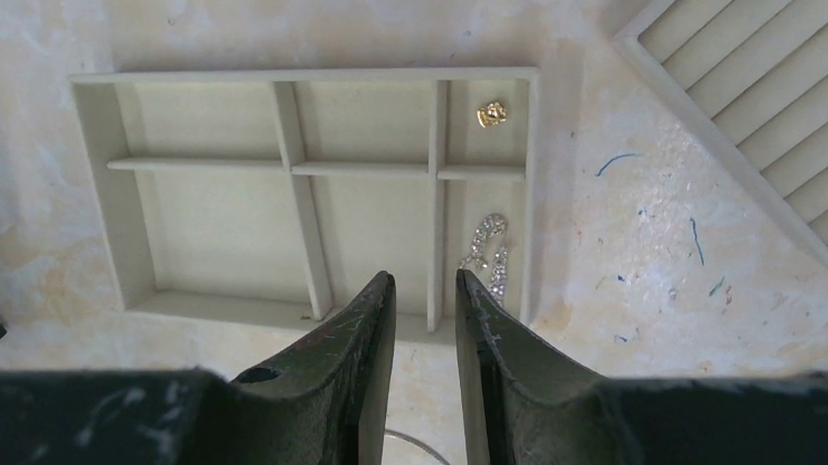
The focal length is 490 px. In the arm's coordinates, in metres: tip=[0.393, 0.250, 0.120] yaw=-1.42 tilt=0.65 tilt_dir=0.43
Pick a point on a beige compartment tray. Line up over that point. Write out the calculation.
Beige compartment tray: at (102, 186)
Spot straight below the gripper: (468, 207)
Error right in the picture ≈ -0.192 m
Error up in the picture ≈ 0.007 m
Picture right, in the arm's axes = (cos(yaw), sin(yaw)) = (cos(-1.42), sin(-1.42)) = (0.150, -0.989)
Picture up, in the arm's axes = (-sin(yaw), cos(yaw)) = (0.989, 0.150)
Move = error right × picture right + error up × picture up = -0.192 × (0.150, -0.989) + 0.007 × (0.989, 0.150) = (-0.022, 0.191) m
Target = tip + move = (0.393, 0.250) + (-0.022, 0.191) = (0.371, 0.441) m
Distance to move = √((-0.022)² + 0.191²) = 0.192 m
Lined up before moving (within 0.02 m)? 0.192 ≥ 0.02, so no
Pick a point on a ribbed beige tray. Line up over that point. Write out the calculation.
Ribbed beige tray: at (780, 88)
Spot straight below the gripper: (468, 207)
Error right in the picture ≈ 0.124 m
Error up in the picture ≈ 0.059 m
Picture right, in the arm's axes = (cos(yaw), sin(yaw)) = (cos(-1.42), sin(-1.42)) = (0.150, -0.989)
Picture up, in the arm's axes = (-sin(yaw), cos(yaw)) = (0.989, 0.150)
Move = error right × picture right + error up × picture up = 0.124 × (0.150, -0.989) + 0.059 × (0.989, 0.150) = (0.077, -0.114) m
Target = tip + move = (0.393, 0.250) + (0.077, -0.114) = (0.470, 0.136) m
Distance to move = √(0.077² + (-0.114)²) = 0.138 m
Lined up before moving (within 0.02 m)? 0.138 ≥ 0.02, so no
